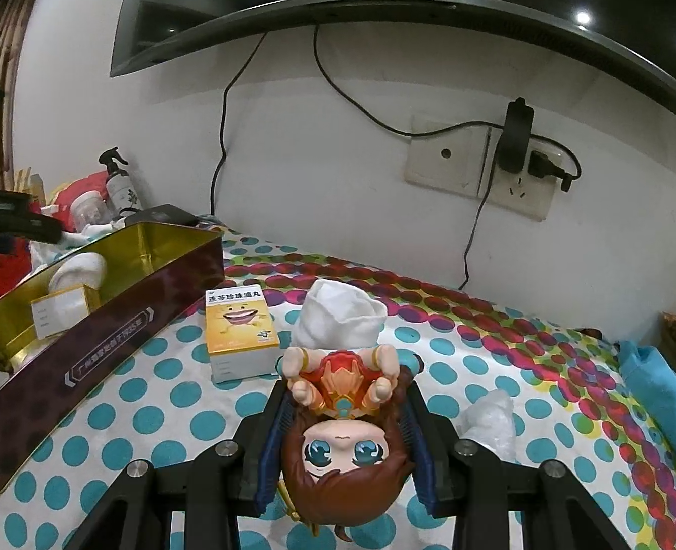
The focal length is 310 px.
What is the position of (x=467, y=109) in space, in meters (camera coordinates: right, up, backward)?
(0.138, 0.185, -0.283)

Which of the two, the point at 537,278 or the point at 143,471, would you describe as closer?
the point at 143,471

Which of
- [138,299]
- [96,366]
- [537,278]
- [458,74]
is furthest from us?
[537,278]

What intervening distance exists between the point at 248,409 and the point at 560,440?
0.756 ft

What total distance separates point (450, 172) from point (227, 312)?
269mm

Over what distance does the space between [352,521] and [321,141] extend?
15.20 inches

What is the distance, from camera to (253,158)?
41.8cm

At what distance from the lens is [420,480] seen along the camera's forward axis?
0.069 m

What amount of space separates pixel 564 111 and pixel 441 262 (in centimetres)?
24.3

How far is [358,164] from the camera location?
1.187ft

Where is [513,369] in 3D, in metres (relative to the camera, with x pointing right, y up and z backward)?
(0.159, -0.081, -0.237)

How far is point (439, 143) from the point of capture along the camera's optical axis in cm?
31.0

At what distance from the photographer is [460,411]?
194mm

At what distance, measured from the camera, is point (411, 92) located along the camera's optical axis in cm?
30.1

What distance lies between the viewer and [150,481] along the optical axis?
5.5cm

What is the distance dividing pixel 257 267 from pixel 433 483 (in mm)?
340

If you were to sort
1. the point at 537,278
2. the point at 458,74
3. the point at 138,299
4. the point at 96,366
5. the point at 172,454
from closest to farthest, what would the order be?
1. the point at 172,454
2. the point at 96,366
3. the point at 138,299
4. the point at 458,74
5. the point at 537,278

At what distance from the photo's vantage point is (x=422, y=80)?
290 millimetres

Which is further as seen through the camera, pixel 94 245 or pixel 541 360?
pixel 94 245

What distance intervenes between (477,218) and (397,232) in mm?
99

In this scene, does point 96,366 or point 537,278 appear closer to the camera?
point 96,366

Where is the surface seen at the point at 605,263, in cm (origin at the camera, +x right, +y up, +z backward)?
(31.9, 2.5, -26.8)

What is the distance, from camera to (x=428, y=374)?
228 mm
